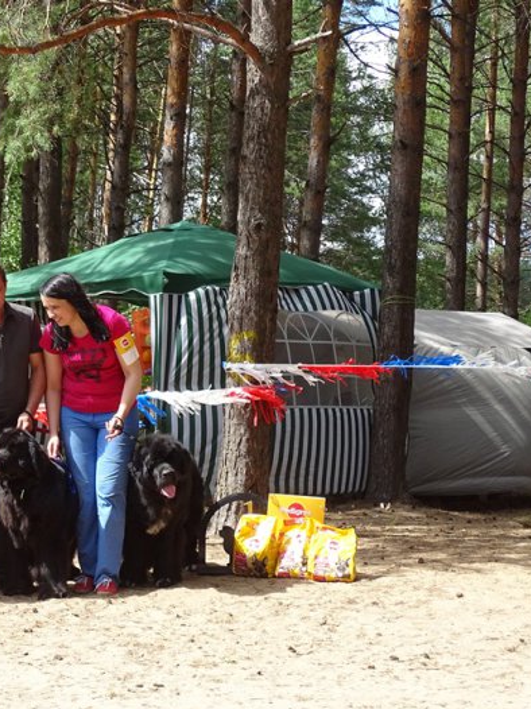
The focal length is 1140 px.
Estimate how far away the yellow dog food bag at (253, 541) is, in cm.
703.9
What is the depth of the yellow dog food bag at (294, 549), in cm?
702.0
